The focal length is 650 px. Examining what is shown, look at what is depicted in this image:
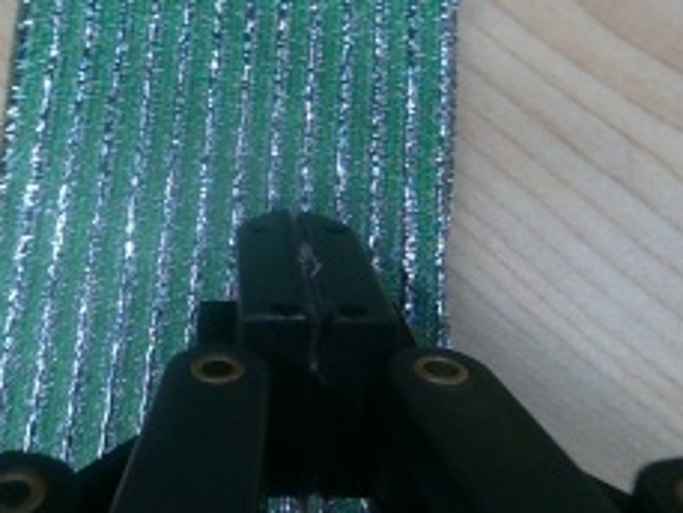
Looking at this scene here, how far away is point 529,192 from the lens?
141mm

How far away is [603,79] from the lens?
0.15 meters

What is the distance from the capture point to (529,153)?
0.14 meters

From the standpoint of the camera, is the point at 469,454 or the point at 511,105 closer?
the point at 469,454

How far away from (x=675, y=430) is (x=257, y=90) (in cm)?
10.2

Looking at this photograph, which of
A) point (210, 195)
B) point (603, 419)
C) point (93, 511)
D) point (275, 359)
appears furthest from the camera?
point (603, 419)

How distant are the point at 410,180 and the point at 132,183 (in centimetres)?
5.7

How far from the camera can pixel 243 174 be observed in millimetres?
116

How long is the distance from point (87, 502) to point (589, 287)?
11.0cm

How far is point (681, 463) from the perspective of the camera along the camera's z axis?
6.7cm

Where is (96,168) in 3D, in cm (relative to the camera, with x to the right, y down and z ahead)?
(-5.0, -1.8, 12.7)

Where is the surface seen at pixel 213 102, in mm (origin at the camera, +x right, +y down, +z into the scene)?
(-24, -29, 119)

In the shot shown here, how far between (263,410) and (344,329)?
0.02 meters

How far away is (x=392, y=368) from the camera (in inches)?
3.00

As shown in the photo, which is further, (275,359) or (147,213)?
(147,213)

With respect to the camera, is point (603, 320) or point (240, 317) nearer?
point (240, 317)

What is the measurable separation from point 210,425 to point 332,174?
0.06 meters

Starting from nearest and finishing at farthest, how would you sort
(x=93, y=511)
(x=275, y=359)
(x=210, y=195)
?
(x=93, y=511) < (x=275, y=359) < (x=210, y=195)

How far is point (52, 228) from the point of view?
12.3cm

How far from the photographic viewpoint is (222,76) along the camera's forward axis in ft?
0.40

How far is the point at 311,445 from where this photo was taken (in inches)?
3.22

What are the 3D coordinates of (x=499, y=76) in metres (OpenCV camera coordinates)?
(0.033, -0.039, 0.145)

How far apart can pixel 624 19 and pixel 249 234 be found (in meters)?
0.10
